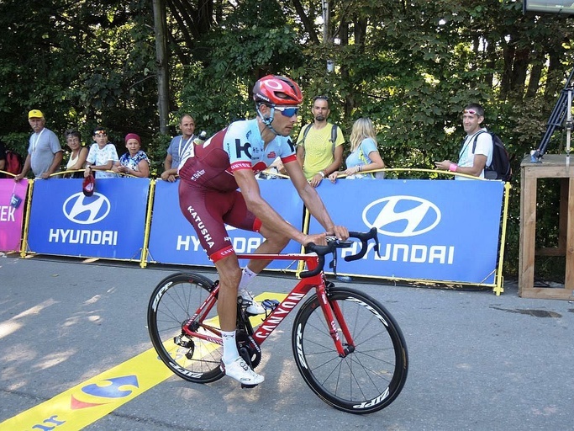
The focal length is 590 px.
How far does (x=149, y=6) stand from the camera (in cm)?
1218

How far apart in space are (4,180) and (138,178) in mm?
2722

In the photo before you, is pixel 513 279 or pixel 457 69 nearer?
pixel 513 279

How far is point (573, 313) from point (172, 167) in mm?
5933

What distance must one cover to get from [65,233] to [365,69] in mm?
5715

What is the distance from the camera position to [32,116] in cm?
963

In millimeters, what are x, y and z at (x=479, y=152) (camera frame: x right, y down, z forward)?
(2211, -719, 6783)

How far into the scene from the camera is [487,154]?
6.76 m

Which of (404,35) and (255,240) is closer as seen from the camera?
(255,240)

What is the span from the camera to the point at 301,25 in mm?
12668

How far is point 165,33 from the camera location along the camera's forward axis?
12.2 metres

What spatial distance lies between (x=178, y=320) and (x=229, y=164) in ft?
4.19

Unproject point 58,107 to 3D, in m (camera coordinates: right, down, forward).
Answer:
(-5.19, -2.45, 13.30)

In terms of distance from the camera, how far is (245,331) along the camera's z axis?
12.9 ft

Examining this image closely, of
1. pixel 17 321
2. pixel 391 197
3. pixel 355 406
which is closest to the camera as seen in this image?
pixel 355 406

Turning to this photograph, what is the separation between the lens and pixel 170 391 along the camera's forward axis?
4.03 m

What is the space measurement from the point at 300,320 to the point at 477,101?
21.9 feet

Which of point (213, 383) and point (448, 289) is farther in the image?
point (448, 289)

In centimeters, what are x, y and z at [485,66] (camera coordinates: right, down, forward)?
(333, -251, 992)

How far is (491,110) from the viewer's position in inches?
358

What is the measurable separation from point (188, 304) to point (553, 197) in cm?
561

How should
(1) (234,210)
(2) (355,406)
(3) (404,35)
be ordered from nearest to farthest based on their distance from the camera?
1. (2) (355,406)
2. (1) (234,210)
3. (3) (404,35)

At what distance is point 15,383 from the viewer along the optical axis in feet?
13.9
